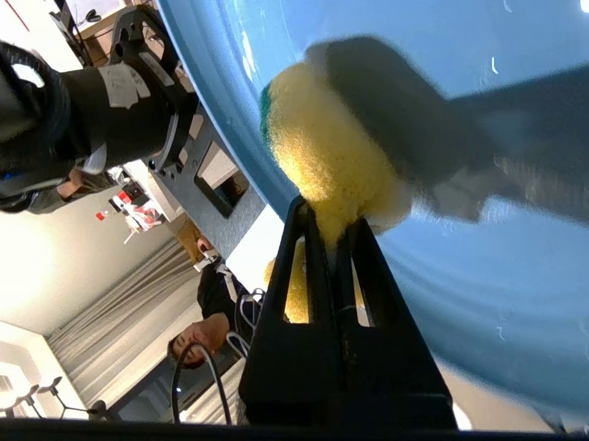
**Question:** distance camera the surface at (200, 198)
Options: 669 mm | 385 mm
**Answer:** 385 mm

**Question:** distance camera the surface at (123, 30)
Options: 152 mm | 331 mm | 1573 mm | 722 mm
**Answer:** 331 mm

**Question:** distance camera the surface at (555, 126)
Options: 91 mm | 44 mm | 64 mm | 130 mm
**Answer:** 91 mm

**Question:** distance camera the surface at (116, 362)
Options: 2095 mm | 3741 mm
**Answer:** 3741 mm

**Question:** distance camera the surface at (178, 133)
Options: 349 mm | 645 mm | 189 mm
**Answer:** 349 mm

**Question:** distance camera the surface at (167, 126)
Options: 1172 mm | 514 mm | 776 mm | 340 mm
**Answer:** 340 mm

